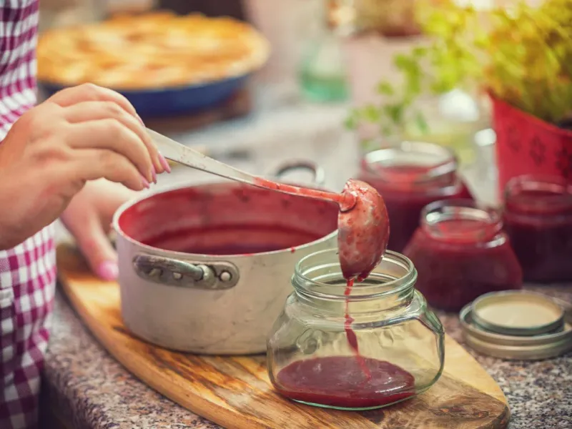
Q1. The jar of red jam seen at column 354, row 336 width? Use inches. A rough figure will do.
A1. around 4in

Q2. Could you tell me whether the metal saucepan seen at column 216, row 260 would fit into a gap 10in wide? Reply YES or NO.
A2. YES

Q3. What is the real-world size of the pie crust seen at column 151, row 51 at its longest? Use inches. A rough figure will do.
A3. around 11in

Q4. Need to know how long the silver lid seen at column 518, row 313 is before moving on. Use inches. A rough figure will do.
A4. around 3in

